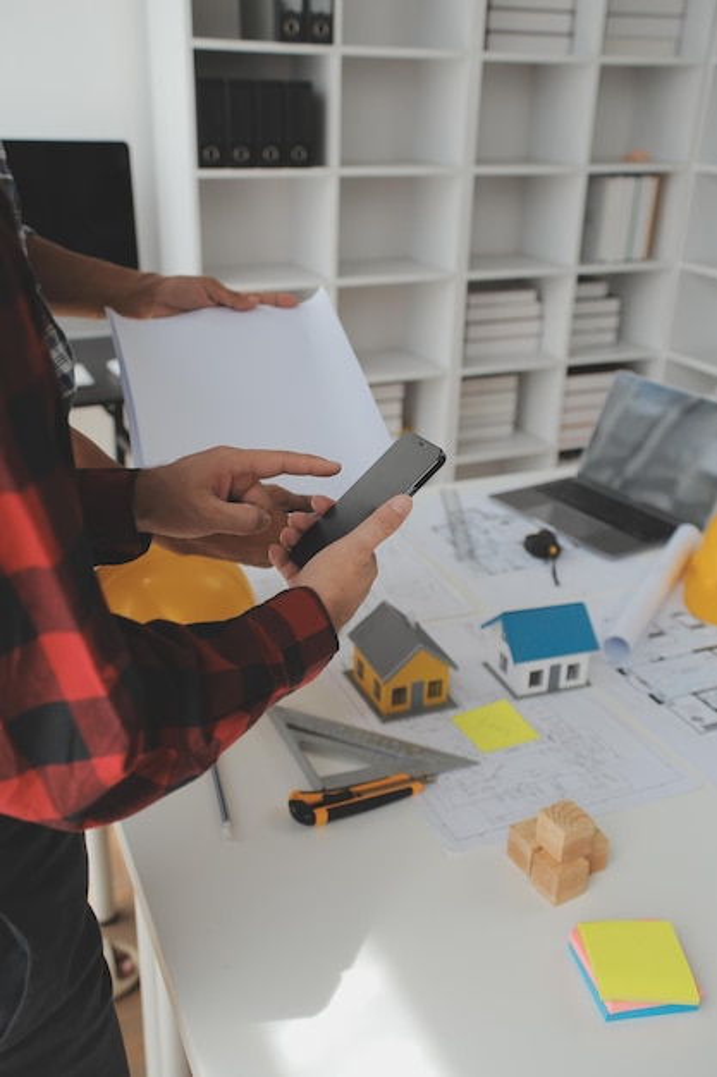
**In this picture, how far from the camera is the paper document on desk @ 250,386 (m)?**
1.62 m

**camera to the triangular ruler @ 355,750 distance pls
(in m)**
1.47 m

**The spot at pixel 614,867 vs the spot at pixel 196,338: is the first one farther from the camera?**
Nope

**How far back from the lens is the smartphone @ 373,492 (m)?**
1.34 m

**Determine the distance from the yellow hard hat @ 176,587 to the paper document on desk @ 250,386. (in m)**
0.25 m

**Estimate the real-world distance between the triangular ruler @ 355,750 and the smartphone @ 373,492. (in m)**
0.29 m

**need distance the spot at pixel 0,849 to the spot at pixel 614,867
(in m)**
0.56 m

